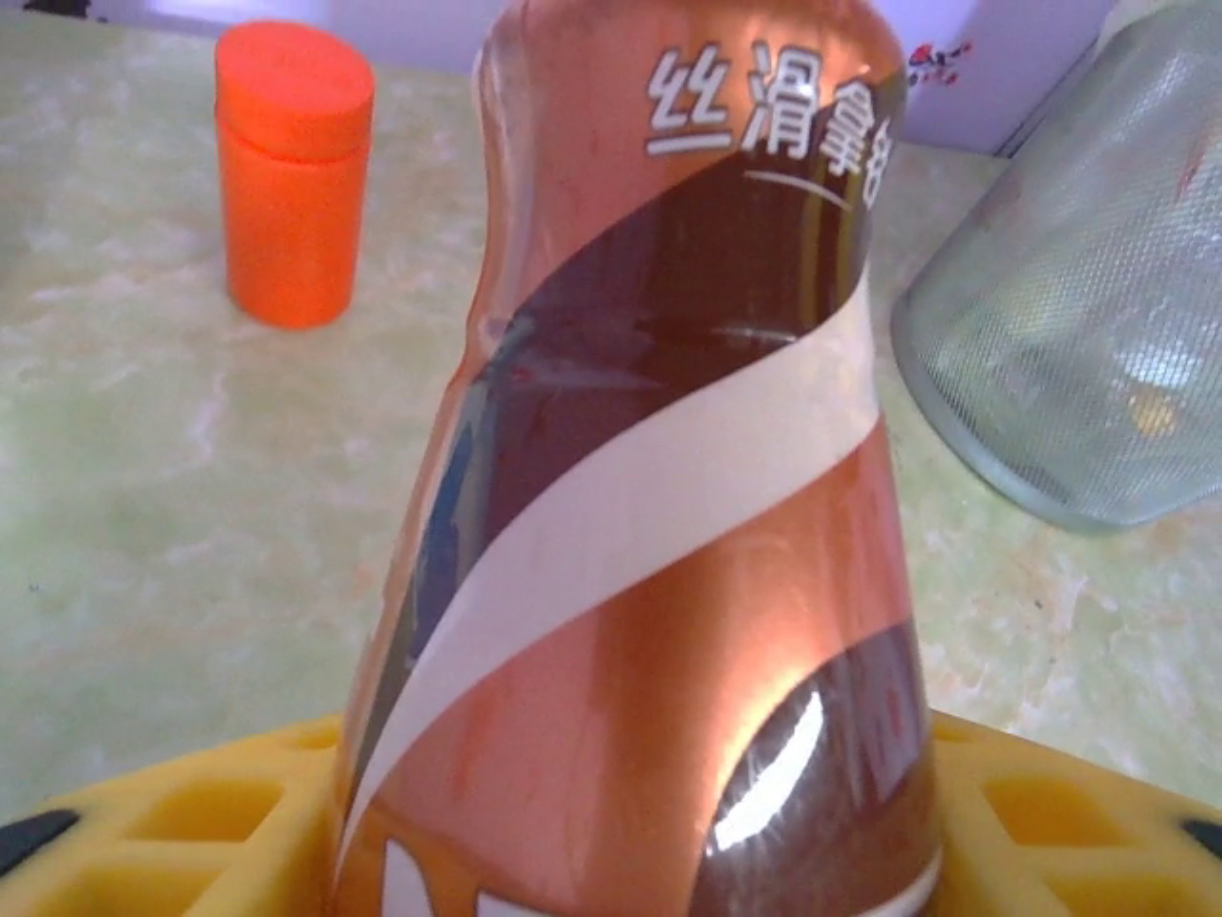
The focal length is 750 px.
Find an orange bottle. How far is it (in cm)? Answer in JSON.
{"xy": [294, 90], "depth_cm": 24.6}
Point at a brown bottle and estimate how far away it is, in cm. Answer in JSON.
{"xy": [659, 715], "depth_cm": 4.5}
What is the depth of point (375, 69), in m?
0.45
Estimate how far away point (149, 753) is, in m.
0.23
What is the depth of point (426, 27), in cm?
46.1
